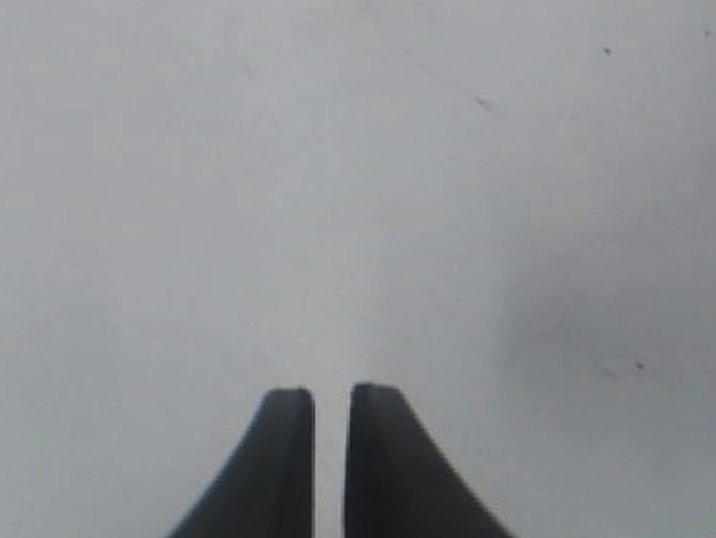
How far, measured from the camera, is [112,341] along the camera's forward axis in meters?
0.224

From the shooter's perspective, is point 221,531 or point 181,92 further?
point 181,92

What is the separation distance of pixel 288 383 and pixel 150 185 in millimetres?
59

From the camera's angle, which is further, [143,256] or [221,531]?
[143,256]

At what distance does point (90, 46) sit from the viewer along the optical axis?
0.224 metres

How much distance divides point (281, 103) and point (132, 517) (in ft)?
0.350

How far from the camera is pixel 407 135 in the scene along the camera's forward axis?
207mm

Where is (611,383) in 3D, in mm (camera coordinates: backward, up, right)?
(-199, -24, 54)

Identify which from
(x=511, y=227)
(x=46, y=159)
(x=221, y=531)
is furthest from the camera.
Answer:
(x=46, y=159)

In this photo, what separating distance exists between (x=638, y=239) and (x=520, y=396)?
0.139ft

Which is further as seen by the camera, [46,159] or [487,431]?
[46,159]

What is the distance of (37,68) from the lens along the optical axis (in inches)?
8.93

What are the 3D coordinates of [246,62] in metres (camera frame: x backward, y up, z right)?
(-0.215, 0.049, -0.027)

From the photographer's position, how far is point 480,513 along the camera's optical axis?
0.290ft

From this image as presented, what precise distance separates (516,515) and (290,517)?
129 millimetres

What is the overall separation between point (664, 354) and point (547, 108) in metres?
0.058

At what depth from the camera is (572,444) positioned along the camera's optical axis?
0.662 feet

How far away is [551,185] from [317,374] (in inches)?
2.69

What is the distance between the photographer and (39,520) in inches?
9.04

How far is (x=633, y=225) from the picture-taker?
19.7 centimetres

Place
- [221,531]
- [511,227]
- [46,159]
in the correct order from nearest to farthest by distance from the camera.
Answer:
[221,531] → [511,227] → [46,159]

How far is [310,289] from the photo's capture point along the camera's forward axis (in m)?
0.213

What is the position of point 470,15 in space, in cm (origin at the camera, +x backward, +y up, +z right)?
(-20.3, 5.7, 2.5)
